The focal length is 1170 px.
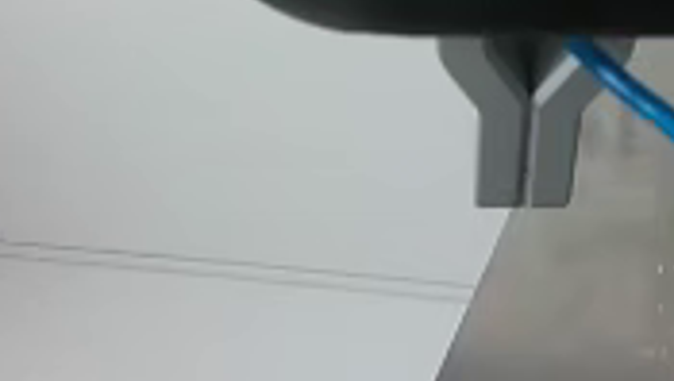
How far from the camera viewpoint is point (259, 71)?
1470mm

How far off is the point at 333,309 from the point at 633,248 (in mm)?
1220

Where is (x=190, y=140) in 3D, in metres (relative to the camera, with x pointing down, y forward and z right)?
(-0.066, 1.555, -0.191)

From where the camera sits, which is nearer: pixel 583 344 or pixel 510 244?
pixel 583 344

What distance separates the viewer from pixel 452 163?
56.92 inches

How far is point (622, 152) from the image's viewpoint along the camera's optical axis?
1.248ft

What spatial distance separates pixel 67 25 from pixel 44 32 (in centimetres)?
3.8

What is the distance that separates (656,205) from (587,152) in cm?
4.2

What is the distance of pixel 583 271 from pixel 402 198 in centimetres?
117.2

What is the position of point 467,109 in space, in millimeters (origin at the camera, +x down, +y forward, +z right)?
(-98, 1404, 158)

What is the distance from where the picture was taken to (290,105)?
147.9cm

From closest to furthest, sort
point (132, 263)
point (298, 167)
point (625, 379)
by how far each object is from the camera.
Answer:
point (625, 379) → point (298, 167) → point (132, 263)

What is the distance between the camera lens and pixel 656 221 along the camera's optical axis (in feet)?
1.109

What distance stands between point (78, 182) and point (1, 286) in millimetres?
177

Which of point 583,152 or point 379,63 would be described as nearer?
point 583,152

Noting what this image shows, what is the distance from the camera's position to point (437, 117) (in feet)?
4.664

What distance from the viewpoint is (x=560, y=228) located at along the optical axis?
0.338 metres

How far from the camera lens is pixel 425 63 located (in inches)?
54.82

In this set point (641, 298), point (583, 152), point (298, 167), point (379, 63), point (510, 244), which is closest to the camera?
point (641, 298)

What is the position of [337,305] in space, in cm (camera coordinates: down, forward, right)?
(15.0, 154.0, 0.1)

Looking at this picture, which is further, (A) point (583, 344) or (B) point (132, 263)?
(B) point (132, 263)

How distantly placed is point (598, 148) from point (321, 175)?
1131mm

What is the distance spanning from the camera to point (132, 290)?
1621 mm
